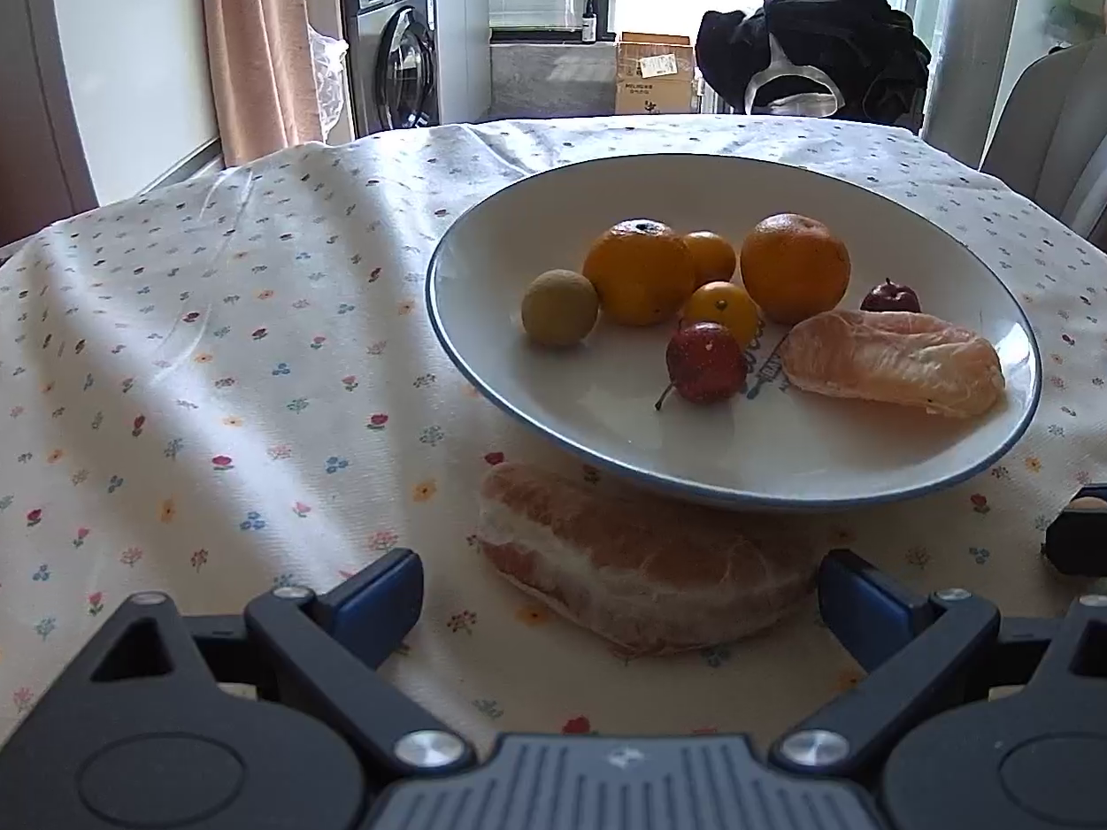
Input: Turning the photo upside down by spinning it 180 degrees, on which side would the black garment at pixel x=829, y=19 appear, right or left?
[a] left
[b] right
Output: a
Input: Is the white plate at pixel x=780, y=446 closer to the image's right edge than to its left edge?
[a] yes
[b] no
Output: a
